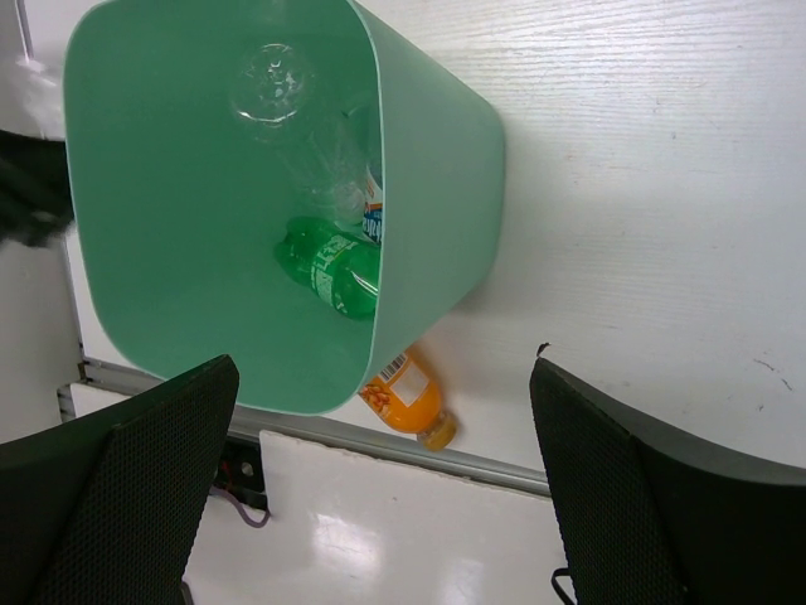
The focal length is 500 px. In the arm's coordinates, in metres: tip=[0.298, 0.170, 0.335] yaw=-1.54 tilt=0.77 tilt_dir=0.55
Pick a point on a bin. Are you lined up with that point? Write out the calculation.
Bin: pixel (183, 202)
Where the gripper would land if it went straight down: (558, 250)
Offset right in the picture ≈ -0.234 m
Offset up in the picture ≈ 0.042 m
Picture right, in the arm's axes = (cos(yaw), sin(yaw)) = (cos(-1.54), sin(-1.54)) = (0.031, -1.000)
Picture up, in the arm's axes = (-sin(yaw), cos(yaw)) = (1.000, 0.031)
Move = offset right * picture right + offset up * picture up = -0.234 * (0.031, -1.000) + 0.042 * (1.000, 0.031) = (0.035, 0.235) m
New position = tip + move = (0.298, 0.170) + (0.035, 0.235) = (0.333, 0.405) m
Length of the move = sqrt(0.035^2 + 0.235^2) = 0.238 m
Lined up (within 0.02 m)? 0.238 >= 0.02, so no
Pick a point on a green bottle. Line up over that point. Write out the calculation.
Green bottle: pixel (325, 259)
Where the gripper would land if it went straight down: (558, 250)
Offset right in the picture ≈ -0.166 m
Offset up in the picture ≈ -0.004 m
Picture right, in the arm's axes = (cos(yaw), sin(yaw)) = (cos(-1.54), sin(-1.54)) = (0.031, -1.000)
Picture up, in the arm's axes = (-sin(yaw), cos(yaw)) = (1.000, 0.031)
Move = offset right * picture right + offset up * picture up = -0.166 * (0.031, -1.000) + (-0.004) * (1.000, 0.031) = (-0.009, 0.166) m
New position = tip + move = (0.298, 0.170) + (-0.009, 0.166) = (0.289, 0.336) m
Length of the move = sqrt((-0.009)^2 + 0.166^2) = 0.166 m
Lined up already (within 0.02 m)? 0.166 >= 0.02, so no
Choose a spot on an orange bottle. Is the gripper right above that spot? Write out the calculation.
Orange bottle: pixel (404, 396)
Where the gripper would land if it went straight down: (558, 250)
Offset right in the picture ≈ -0.120 m
Offset up in the picture ≈ -0.136 m
Picture right, in the arm's axes = (cos(yaw), sin(yaw)) = (cos(-1.54), sin(-1.54)) = (0.031, -1.000)
Picture up, in the arm's axes = (-sin(yaw), cos(yaw)) = (1.000, 0.031)
Move = offset right * picture right + offset up * picture up = -0.120 * (0.031, -1.000) + (-0.136) * (1.000, 0.031) = (-0.140, 0.116) m
New position = tip + move = (0.298, 0.170) + (-0.140, 0.116) = (0.158, 0.286) m
Length of the move = sqrt((-0.140)^2 + 0.116^2) = 0.182 m
Lined up (within 0.02 m)? 0.182 >= 0.02, so no
